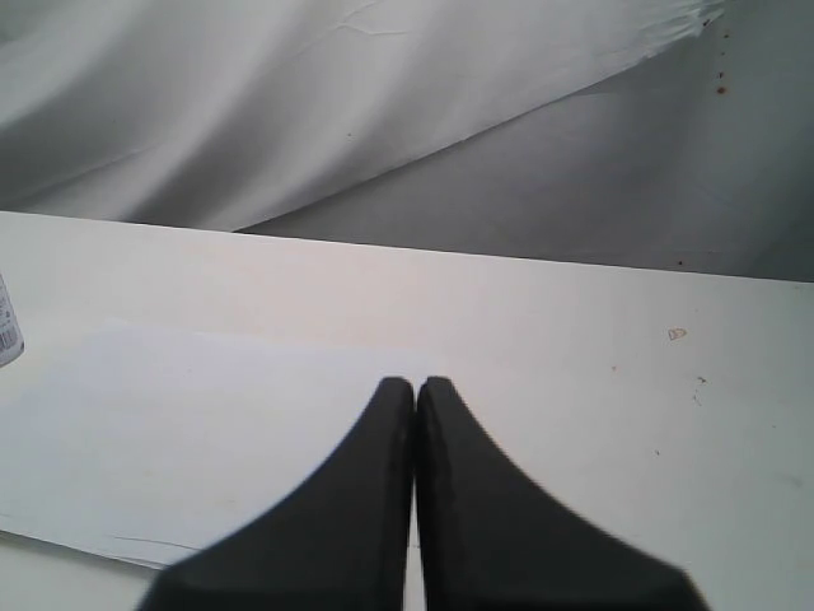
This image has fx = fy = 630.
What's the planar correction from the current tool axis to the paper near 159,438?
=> Left 168 millimetres / down 181 millimetres.
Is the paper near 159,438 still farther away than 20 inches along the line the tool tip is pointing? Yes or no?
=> No.
